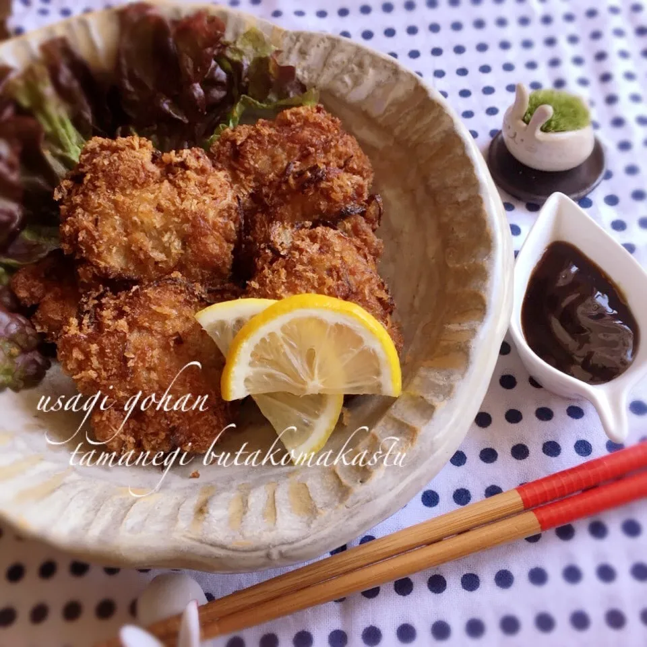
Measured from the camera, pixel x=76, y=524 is 27 cm away.
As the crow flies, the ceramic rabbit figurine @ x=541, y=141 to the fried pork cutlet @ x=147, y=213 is 16 cm.
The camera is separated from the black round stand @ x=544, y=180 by 37 cm.
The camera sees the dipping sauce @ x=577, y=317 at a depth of 33 cm.
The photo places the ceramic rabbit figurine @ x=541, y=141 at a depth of 36 cm.
